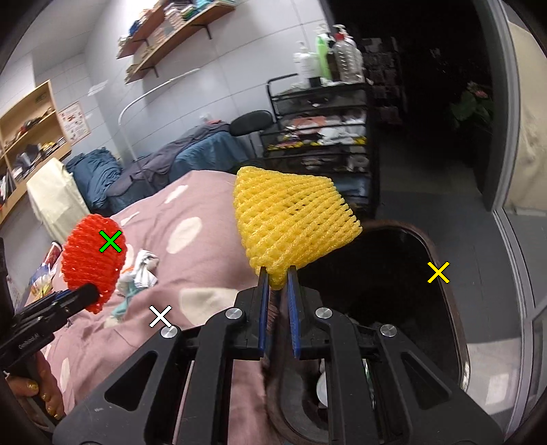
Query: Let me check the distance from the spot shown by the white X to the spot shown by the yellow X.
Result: 0.330 meters
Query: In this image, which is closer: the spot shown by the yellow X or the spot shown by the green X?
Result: the spot shown by the green X
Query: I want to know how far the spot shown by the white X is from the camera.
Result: 0.184 meters
